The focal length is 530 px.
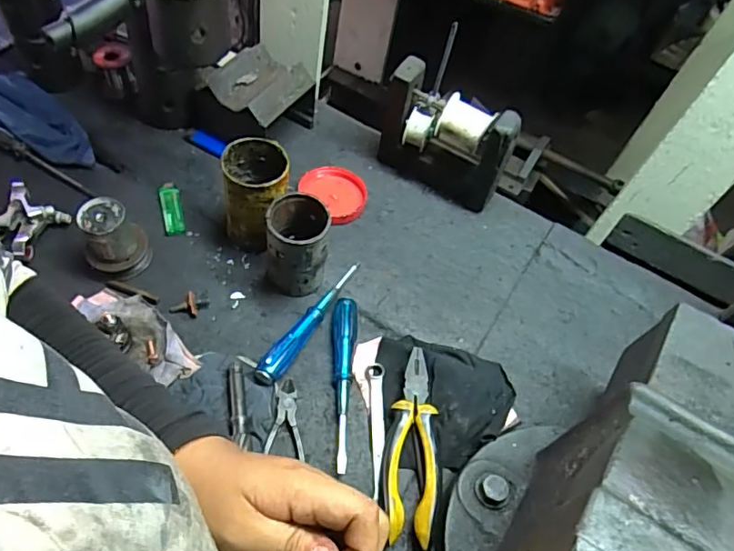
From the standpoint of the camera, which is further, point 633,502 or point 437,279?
point 437,279

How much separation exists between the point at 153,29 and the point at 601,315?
622mm

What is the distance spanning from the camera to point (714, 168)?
2.500ft

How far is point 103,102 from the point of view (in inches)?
30.60

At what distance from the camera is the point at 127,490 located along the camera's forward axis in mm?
192

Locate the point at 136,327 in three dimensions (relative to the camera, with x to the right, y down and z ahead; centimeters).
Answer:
(-26.0, 5.9, 56.4)

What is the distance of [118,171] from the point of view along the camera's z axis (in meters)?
0.714

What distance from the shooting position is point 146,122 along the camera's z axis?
76.1cm

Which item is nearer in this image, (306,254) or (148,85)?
(306,254)

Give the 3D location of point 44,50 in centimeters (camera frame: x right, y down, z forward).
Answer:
(-46.5, -32.1, 73.8)

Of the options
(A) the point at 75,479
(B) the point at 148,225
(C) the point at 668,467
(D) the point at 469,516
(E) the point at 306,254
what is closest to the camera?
(A) the point at 75,479

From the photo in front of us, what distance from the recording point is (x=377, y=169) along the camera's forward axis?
76.8cm

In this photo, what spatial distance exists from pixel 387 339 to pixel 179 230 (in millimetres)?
297

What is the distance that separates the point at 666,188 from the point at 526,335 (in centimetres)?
33.4

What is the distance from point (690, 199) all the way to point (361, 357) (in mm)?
529

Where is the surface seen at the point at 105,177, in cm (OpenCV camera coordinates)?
(-36.2, -13.4, 70.1)

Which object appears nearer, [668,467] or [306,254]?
[668,467]

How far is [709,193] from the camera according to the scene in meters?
0.778

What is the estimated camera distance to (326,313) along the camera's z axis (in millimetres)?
620

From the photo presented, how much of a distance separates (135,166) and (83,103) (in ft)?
0.519

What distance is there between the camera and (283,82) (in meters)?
0.721

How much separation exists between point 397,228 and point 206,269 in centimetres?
25.4

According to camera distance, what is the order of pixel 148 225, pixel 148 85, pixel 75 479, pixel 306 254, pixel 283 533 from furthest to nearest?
pixel 148 85
pixel 148 225
pixel 306 254
pixel 283 533
pixel 75 479
